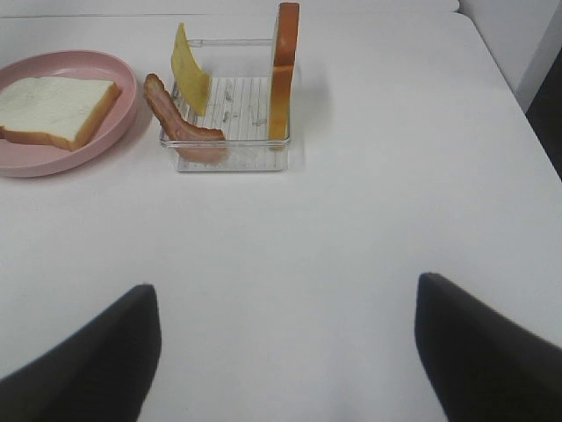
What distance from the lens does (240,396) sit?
1.070 ft

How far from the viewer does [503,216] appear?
1.405ft

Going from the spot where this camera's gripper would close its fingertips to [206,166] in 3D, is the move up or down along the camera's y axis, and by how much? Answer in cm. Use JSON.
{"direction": "up", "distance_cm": 6.1}

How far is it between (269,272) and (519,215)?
249mm

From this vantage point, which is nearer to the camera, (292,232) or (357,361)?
(357,361)

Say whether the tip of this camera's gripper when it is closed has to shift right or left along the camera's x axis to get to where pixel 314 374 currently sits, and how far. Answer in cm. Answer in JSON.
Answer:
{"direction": "right", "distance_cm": 2.6}

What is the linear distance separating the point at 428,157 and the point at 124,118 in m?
0.337

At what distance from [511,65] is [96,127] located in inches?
20.42

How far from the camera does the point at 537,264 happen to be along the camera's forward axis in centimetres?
39.4

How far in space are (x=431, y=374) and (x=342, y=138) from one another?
0.410 metres

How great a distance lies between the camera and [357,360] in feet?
1.120

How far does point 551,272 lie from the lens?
389 mm

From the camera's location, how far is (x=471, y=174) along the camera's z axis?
1.527 ft

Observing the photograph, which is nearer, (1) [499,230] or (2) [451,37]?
(1) [499,230]

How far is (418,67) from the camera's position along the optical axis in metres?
0.591

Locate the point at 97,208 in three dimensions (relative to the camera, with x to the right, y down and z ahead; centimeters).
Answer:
(-18.5, 1.4, 44.5)

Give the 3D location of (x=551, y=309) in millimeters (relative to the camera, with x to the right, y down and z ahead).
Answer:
(223, 95, 365)

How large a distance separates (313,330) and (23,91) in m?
0.442

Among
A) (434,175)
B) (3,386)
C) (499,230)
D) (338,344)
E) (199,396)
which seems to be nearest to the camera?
(3,386)

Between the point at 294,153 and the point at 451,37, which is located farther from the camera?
the point at 451,37

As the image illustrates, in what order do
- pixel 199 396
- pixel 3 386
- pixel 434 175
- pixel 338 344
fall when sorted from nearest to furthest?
1. pixel 3 386
2. pixel 199 396
3. pixel 338 344
4. pixel 434 175

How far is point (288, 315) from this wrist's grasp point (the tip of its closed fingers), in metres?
0.256

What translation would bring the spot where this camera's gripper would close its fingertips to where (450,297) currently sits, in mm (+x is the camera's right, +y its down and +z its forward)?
(39, -8, -19)

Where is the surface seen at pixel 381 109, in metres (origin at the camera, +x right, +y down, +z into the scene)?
(0.123, -0.104, 0.537)

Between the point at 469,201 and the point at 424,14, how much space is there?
0.370 meters

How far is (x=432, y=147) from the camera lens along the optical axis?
49.3cm

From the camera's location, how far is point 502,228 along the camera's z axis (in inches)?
16.53
